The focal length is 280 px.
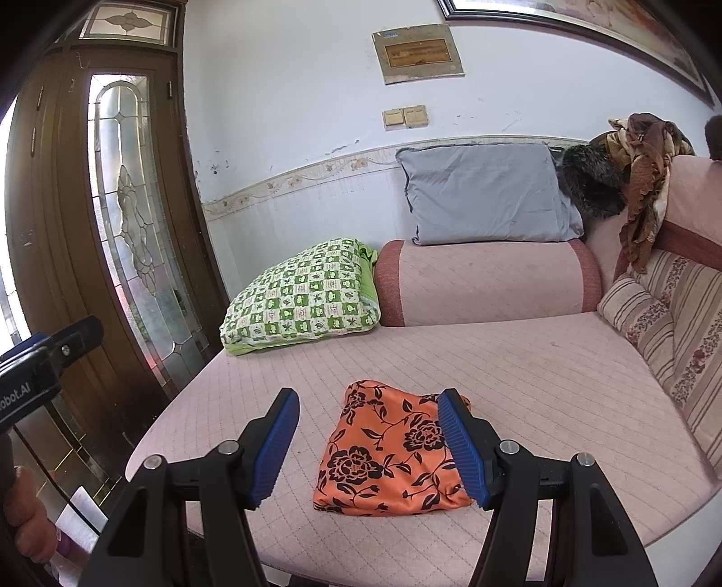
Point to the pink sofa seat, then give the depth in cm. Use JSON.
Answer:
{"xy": [519, 371], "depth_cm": 56.7}

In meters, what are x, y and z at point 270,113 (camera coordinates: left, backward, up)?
(0.442, -0.966, 0.943)

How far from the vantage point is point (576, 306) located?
2.378ft

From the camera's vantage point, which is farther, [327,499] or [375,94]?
[375,94]

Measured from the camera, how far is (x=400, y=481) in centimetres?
33.1

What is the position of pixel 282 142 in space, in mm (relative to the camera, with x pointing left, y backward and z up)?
(377, -1028, 789)

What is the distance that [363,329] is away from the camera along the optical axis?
0.829 meters

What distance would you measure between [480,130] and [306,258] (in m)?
0.844

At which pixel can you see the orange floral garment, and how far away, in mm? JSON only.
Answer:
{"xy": [389, 456], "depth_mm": 376}

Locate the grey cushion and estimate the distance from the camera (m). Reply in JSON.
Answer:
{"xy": [485, 194], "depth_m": 0.826}

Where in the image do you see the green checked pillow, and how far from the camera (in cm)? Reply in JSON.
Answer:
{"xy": [302, 299], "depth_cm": 81.5}

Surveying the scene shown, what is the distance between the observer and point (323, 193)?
110.0 cm

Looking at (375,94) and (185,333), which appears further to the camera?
(185,333)

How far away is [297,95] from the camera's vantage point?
0.908 m

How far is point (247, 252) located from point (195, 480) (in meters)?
1.438

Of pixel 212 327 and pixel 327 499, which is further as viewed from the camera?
pixel 212 327

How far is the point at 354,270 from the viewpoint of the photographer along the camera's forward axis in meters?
0.883

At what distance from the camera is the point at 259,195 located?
1.168m

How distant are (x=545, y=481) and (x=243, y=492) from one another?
9.1 cm

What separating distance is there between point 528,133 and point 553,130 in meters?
0.127

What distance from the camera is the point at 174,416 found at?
1.959 ft
